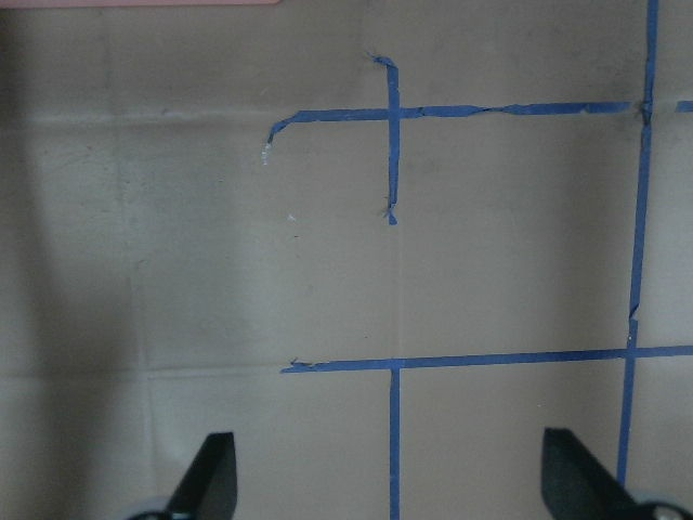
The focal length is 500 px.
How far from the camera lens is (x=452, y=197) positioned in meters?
0.48

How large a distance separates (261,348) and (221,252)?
101 millimetres

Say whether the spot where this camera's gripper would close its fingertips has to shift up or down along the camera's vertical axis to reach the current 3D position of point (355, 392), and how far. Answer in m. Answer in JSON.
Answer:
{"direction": "down", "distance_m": 0.076}

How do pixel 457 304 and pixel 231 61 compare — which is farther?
pixel 457 304

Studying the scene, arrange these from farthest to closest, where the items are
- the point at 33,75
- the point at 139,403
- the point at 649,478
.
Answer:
the point at 649,478, the point at 139,403, the point at 33,75

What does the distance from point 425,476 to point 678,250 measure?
341 mm

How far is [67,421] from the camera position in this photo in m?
0.50

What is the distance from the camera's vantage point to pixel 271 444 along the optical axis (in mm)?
513

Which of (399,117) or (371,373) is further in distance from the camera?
(371,373)

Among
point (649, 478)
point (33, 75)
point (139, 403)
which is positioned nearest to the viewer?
point (33, 75)

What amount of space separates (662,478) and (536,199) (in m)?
0.34

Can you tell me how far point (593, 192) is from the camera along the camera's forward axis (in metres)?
0.48

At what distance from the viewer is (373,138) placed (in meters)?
0.47

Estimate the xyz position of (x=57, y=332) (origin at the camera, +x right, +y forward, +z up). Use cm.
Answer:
(-28.1, 48.5, -7.0)

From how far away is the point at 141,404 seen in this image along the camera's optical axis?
19.72 inches

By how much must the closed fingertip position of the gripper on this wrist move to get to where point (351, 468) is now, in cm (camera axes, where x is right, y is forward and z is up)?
(-0.9, 36.0, -15.8)

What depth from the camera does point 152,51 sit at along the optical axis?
447mm

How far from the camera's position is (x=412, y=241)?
1.586 feet

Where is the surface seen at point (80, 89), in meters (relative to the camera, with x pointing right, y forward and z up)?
(-0.240, 0.450, 0.153)

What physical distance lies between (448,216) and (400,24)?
0.587ft

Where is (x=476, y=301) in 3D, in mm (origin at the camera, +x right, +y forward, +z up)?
(126, 496, -41)

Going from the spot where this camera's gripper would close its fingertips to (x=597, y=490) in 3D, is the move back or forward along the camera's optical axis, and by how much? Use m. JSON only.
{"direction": "back", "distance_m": 0.048}

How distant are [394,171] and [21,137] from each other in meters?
0.34

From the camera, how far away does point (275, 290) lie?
48.7 centimetres

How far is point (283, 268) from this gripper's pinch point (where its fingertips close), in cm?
33.6

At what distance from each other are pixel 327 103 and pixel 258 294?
19.0 cm
